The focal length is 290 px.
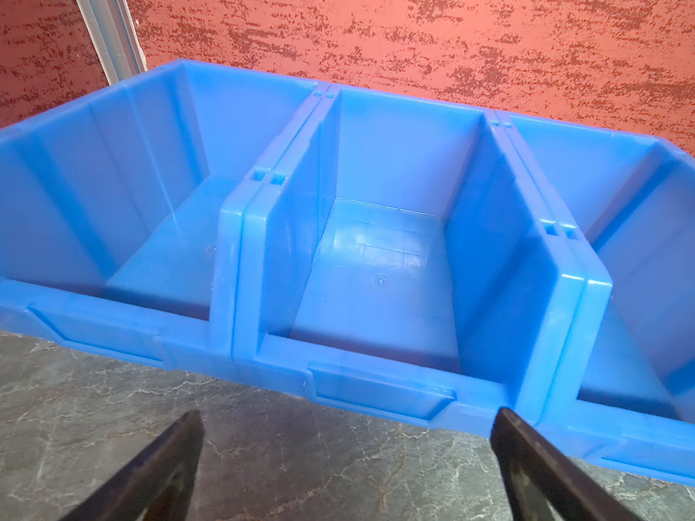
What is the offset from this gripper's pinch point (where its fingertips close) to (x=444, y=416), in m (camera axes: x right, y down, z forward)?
(0.051, 0.026, 0.059)

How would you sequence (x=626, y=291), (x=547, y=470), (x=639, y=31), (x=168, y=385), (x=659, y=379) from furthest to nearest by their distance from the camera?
(x=639, y=31)
(x=626, y=291)
(x=659, y=379)
(x=168, y=385)
(x=547, y=470)

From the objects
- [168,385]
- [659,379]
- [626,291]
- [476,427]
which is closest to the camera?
[476,427]

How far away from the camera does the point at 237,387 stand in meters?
0.192

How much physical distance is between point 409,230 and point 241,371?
8.58 inches

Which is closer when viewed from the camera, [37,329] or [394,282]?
[37,329]

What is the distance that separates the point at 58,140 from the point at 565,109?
520mm

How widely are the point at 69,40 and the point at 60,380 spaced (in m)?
0.323

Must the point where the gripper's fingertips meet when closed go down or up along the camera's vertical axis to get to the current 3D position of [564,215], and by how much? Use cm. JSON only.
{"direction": "up", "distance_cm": 7.3}

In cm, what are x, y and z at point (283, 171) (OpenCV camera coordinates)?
(-3.5, -4.6, 16.1)

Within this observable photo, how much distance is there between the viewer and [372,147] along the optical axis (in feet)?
0.985

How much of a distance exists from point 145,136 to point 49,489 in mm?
234

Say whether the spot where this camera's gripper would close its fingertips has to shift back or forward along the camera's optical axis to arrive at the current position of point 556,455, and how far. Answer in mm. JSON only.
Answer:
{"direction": "back", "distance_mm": 23}

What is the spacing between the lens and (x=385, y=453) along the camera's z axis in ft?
0.574

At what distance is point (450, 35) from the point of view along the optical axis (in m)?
0.336

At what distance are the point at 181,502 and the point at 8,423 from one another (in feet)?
0.557

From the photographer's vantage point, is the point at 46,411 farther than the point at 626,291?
No

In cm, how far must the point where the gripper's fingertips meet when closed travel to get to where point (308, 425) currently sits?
10.0

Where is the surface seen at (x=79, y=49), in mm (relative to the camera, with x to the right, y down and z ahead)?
(-288, -212, 313)

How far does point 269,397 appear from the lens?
190 mm

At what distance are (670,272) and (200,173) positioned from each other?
442 mm

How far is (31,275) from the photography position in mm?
181

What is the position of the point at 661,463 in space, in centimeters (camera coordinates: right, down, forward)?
(15.9, 9.5, 14.9)

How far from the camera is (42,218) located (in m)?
0.182

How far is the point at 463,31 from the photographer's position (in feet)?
1.088

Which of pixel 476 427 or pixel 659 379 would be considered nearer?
pixel 476 427

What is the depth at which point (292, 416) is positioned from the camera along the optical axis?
0.184 meters
